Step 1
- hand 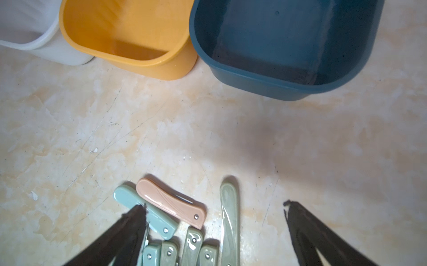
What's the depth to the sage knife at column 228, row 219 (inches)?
Approx. 7.4 inches.

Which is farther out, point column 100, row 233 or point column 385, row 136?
Point column 100, row 233.

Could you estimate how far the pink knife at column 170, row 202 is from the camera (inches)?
Approx. 7.6 inches.

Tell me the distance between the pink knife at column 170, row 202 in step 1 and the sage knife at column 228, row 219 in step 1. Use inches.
Approx. 3.0 inches.

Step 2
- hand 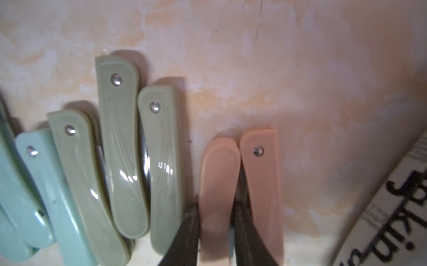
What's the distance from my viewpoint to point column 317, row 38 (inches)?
Approx. 3.2 inches.

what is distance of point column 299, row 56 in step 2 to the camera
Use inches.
Approx. 3.2 inches.

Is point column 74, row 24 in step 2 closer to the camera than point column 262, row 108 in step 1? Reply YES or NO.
YES.

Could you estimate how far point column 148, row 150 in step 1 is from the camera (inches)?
Approx. 8.5 inches.

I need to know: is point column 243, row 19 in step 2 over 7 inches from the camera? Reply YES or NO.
NO.

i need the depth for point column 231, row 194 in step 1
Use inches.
Approx. 7.4 inches.

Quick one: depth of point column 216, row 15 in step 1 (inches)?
Approx. 7.7 inches.

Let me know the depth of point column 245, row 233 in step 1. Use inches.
Approx. 7.2 inches.

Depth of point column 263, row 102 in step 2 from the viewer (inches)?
Approx. 3.4 inches.

